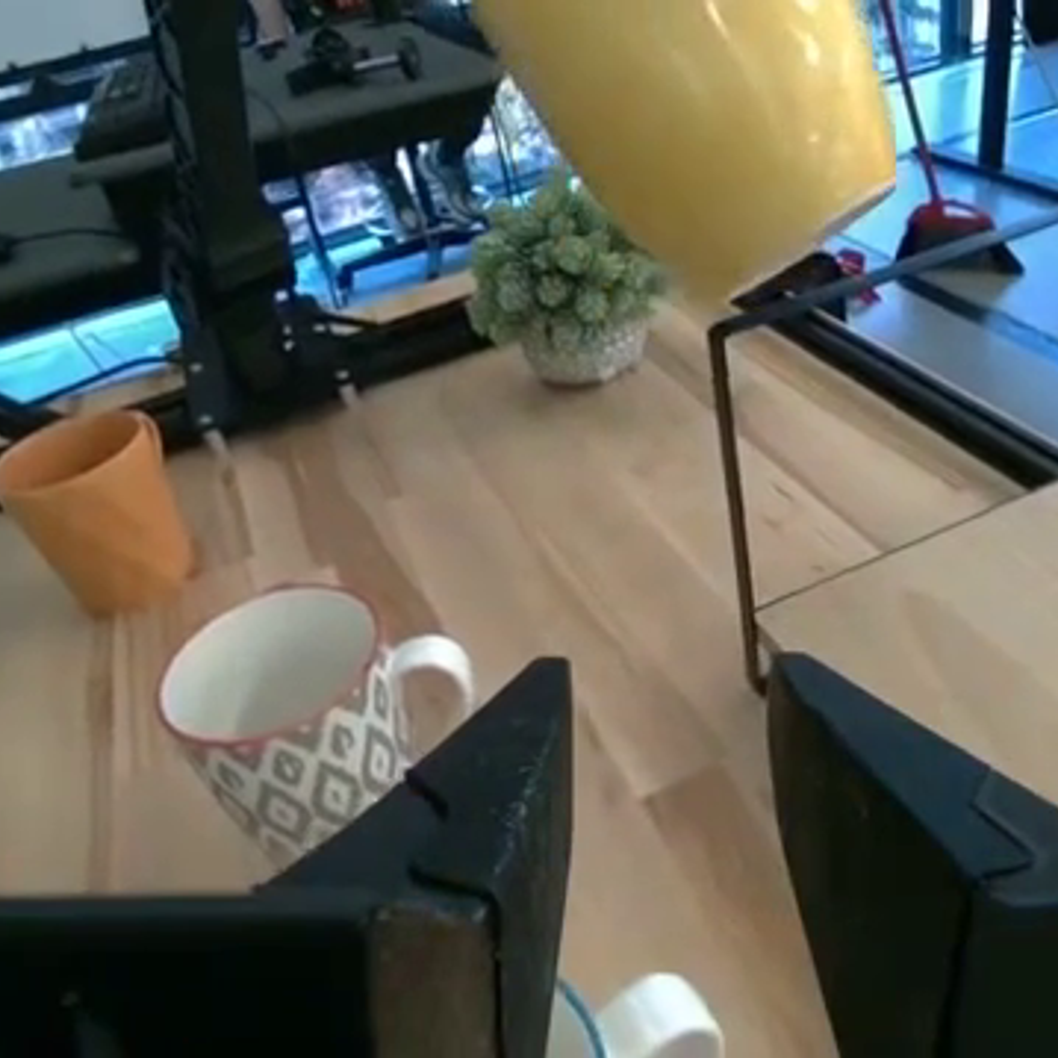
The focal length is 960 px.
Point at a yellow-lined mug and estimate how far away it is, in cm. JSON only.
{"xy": [705, 101], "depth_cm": 22.0}
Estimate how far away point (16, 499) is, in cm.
51.2
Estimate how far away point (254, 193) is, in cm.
63.4
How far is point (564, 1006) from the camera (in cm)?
22.9
